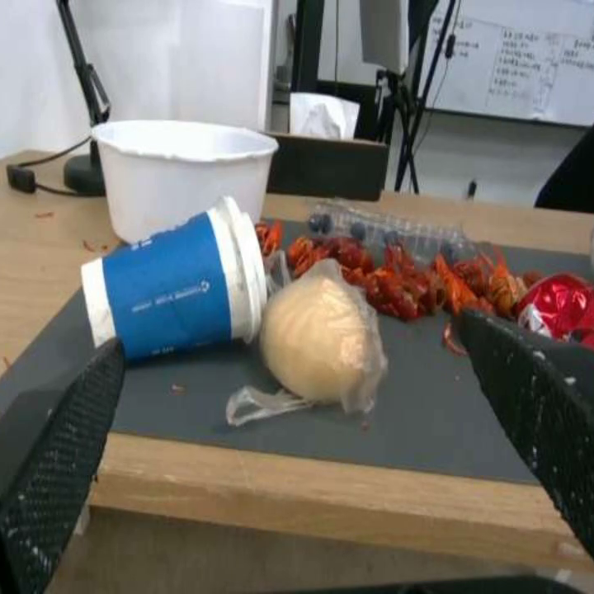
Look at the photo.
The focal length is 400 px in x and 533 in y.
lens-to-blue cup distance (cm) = 28.2
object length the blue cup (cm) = 12.5
